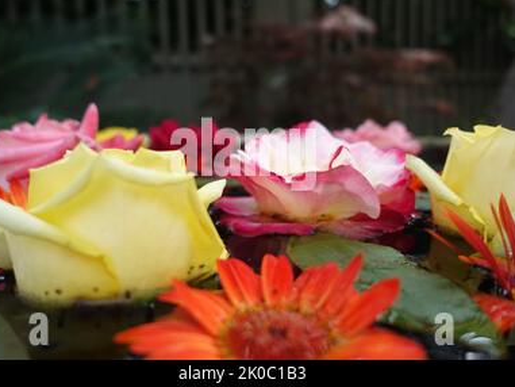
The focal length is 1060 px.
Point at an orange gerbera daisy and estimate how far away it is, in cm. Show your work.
Location: (275, 317)
Edge pixels: (115, 338), (418, 344)
Size in pixels = sqrt((418 - 115)**2 + (344 - 338)**2) = 303 px
Actual size ~ 10.2 cm
Depth = focal length * actual size / size in pixels = 1060 * 10.2 / 303 = 35.7 cm
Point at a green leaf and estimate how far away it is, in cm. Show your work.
Location: (412, 288)
Edge pixels: (296, 237), (502, 340)
Size in pixels = sqrt((502 - 296)**2 + (340 - 237)**2) = 230 px
Actual size ~ 8.5 cm
Depth = focal length * actual size / size in pixels = 1060 * 8.5 / 230 = 39.2 cm
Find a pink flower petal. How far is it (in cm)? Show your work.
Location: (316, 198)
Edge pixels: (243, 187), (377, 196)
Size in pixels = sqrt((377 - 243)**2 + (196 - 187)**2) = 134 px
Actual size ~ 5.5 cm
Depth = focal length * actual size / size in pixels = 1060 * 5.5 / 134 = 43.5 cm
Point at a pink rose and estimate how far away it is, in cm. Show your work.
Location: (318, 186)
Edge pixels: (218, 200), (412, 192)
Size in pixels = sqrt((412 - 218)**2 + (200 - 192)**2) = 194 px
Actual size ~ 8.2 cm
Depth = focal length * actual size / size in pixels = 1060 * 8.2 / 194 = 44.8 cm
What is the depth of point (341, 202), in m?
0.433
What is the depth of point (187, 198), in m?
0.378
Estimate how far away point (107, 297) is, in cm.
38.3
